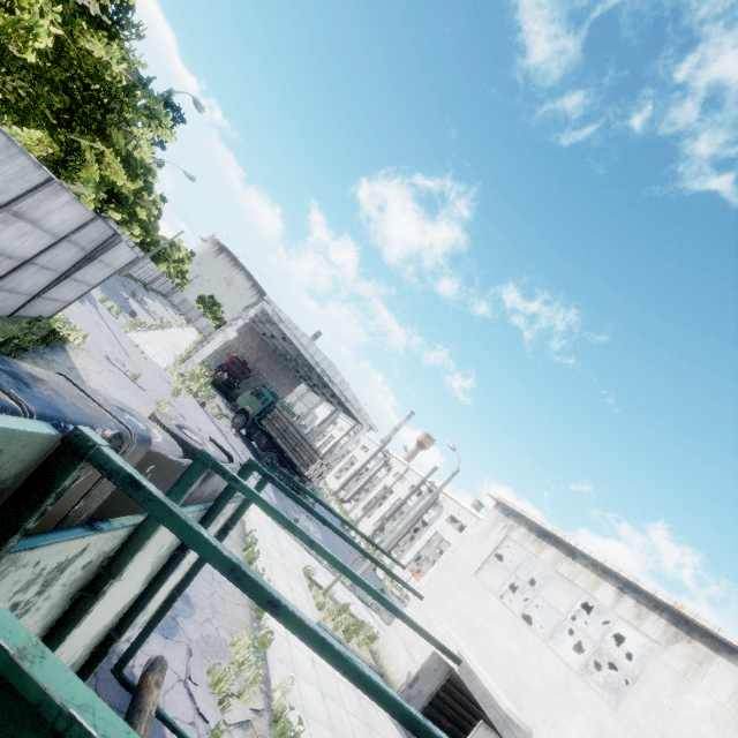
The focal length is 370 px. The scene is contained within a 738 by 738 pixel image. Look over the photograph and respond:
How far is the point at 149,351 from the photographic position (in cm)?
2370

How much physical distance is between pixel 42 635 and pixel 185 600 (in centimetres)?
573

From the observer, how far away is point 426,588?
49.8 ft

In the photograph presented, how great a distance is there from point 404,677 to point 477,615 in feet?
11.1

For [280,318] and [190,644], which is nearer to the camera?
[190,644]

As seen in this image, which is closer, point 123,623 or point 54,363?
point 123,623

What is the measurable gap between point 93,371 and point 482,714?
19860mm

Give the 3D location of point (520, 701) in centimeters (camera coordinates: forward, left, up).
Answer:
(1058, -435, -954)

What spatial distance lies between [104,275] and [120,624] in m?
12.9

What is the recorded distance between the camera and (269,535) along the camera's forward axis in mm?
15219

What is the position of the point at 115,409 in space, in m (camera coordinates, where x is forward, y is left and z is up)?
(2.80, 1.92, -0.31)

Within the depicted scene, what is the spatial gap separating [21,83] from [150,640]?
12257 mm

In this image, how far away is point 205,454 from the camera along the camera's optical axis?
9.90 ft

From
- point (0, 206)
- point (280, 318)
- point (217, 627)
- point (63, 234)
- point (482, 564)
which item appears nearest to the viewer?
point (0, 206)

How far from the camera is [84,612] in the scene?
2680mm

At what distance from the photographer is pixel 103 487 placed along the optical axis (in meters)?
2.57

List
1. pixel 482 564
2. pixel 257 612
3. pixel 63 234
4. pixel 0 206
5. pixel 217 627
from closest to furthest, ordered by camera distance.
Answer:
pixel 0 206, pixel 217 627, pixel 63 234, pixel 257 612, pixel 482 564

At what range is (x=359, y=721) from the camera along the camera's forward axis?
9.60 m

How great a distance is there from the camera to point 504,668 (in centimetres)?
1144

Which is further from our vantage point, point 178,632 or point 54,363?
point 54,363

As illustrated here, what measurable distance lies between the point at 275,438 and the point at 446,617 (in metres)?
16.2

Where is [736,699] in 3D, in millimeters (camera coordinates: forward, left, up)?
(8344, -8305, -7470)

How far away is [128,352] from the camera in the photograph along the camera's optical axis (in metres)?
19.0
